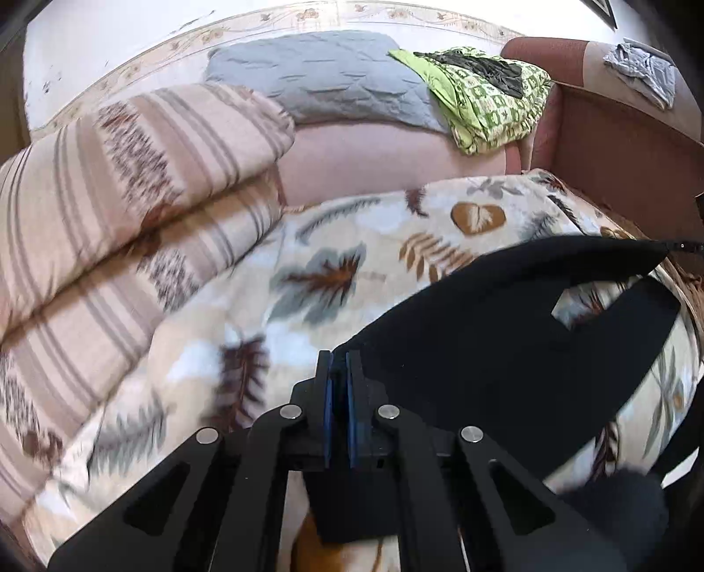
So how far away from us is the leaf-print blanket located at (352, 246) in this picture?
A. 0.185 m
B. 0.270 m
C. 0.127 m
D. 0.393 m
D

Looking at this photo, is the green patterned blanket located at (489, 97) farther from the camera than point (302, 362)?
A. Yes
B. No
A

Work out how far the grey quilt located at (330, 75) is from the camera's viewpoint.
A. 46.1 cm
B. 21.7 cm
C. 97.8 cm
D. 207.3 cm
A

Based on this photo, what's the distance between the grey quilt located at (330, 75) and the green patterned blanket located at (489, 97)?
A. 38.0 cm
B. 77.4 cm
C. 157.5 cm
A

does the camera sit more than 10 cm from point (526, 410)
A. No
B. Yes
B

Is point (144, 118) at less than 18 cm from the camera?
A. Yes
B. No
B

